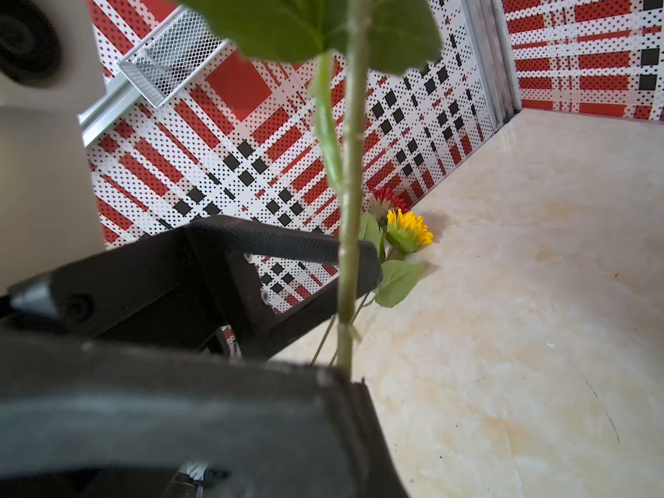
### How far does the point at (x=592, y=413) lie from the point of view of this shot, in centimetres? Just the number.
25.1

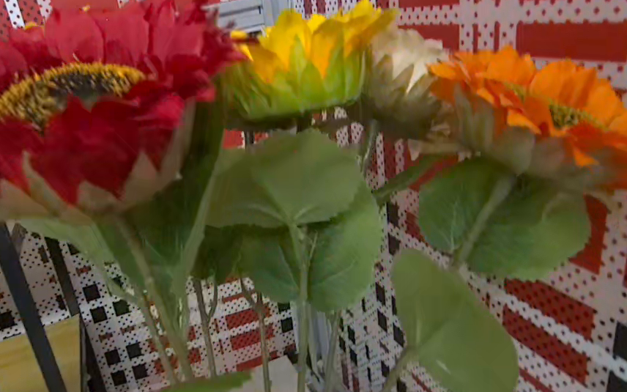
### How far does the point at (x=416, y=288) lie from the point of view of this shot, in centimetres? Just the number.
22.6

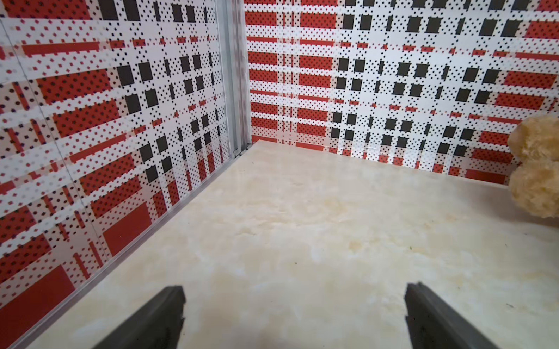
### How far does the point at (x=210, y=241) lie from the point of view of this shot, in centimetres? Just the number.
30.5

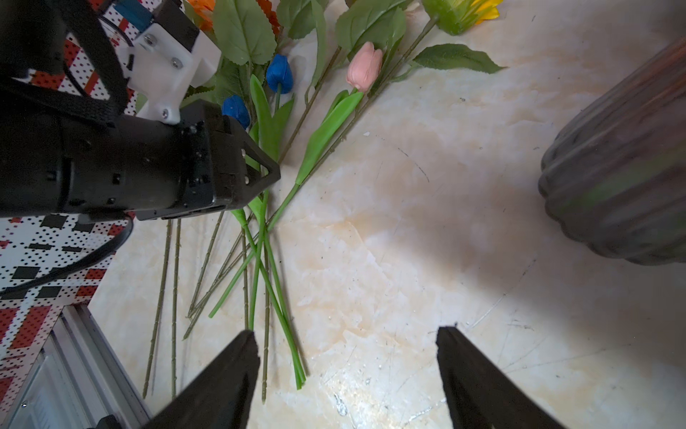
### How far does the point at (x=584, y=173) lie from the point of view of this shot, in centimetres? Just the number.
14.1

